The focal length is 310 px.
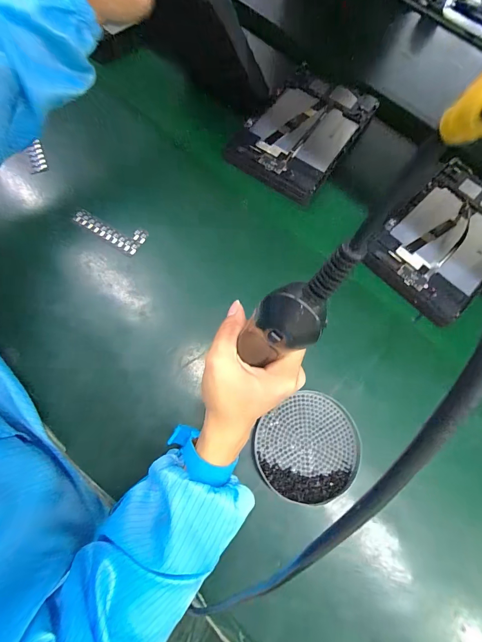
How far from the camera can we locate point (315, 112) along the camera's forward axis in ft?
1.562

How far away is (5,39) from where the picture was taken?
0.923 ft

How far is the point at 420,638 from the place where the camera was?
0.299m

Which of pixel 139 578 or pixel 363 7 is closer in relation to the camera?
pixel 139 578

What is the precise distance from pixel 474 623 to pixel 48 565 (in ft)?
1.325

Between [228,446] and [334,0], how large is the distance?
0.957 meters

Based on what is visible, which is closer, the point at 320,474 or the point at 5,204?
the point at 320,474

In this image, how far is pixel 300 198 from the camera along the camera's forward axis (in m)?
0.444

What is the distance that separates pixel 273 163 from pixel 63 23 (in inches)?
10.45

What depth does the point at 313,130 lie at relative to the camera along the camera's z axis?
46.2cm

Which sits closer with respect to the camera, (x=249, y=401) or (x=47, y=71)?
(x=249, y=401)

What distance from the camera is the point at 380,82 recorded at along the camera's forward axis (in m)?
0.662

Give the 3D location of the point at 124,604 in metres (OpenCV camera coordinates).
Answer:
(-0.092, 0.223, 0.242)

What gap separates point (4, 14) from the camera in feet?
0.892

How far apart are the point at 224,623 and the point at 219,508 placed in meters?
0.155

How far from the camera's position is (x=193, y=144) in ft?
1.466

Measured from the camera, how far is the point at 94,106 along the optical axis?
418 mm

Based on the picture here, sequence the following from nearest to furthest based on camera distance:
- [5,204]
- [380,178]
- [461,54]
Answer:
[5,204] → [380,178] → [461,54]

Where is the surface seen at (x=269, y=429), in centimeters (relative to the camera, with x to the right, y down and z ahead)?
(3.1, 12.0, 34.1)

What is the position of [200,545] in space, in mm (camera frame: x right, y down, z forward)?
(-31, 171, 235)

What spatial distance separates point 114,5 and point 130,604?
52.5 cm

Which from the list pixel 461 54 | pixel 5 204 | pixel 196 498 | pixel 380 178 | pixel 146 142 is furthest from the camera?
pixel 461 54

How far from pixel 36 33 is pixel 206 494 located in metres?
0.433
